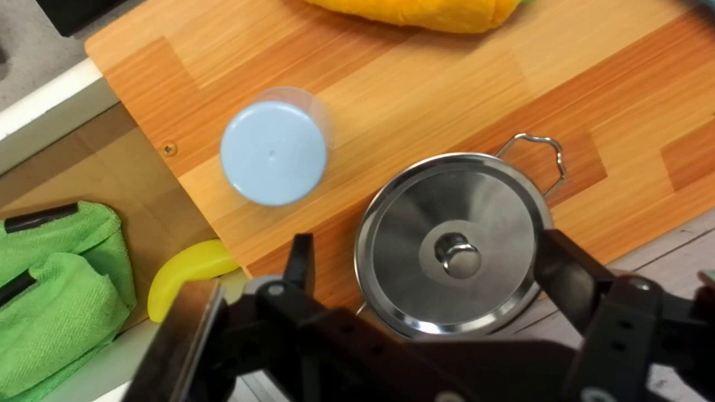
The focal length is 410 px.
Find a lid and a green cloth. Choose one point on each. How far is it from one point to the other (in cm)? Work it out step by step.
Lid: pixel (274, 151), depth: about 15.4 cm
Green cloth: pixel (63, 319), depth: about 29.2 cm
Difference across the image: about 20.5 cm
Depth difference = 29.2 - 15.4 = 13.8 cm
Total distance = sqrt(difference across the image^2 + depth difference^2) = sqrt(20.5^2 + 13.8^2) = 24.7 cm
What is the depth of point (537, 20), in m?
0.206
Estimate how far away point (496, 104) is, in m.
0.217
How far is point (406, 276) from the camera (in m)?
0.214
